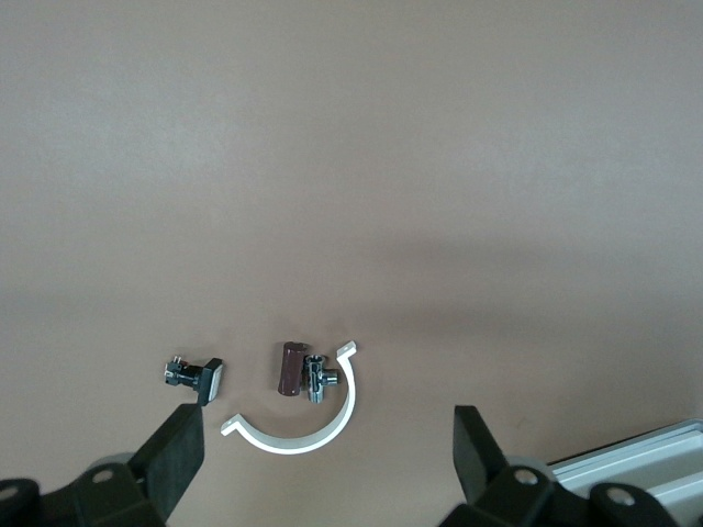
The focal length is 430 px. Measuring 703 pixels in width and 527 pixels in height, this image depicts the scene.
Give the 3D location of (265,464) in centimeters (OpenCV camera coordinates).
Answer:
(-11.9, 26.1, 56.2)

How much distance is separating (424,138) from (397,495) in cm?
48.2

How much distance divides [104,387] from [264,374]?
193 mm

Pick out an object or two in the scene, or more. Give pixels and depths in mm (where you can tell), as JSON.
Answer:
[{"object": "white C-shaped ring", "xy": [293, 446]}, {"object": "metal fitting", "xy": [316, 378], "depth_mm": 529}]

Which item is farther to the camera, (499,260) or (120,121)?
(499,260)

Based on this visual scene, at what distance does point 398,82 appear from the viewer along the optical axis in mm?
490

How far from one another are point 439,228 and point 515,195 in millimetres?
105

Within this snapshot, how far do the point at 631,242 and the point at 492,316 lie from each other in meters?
0.211

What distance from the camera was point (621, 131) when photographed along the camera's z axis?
20.88 inches

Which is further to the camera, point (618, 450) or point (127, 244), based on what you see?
point (618, 450)

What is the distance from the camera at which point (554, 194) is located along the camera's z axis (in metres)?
0.537

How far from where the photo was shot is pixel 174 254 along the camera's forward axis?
49.8 cm

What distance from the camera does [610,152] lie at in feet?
1.752

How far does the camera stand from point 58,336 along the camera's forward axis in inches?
19.71

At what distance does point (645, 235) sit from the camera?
0.562 meters

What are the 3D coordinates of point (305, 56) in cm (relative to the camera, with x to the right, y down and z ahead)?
(-5.5, -23.7, 47.3)

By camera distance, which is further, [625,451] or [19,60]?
[625,451]

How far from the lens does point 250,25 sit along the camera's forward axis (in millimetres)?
461
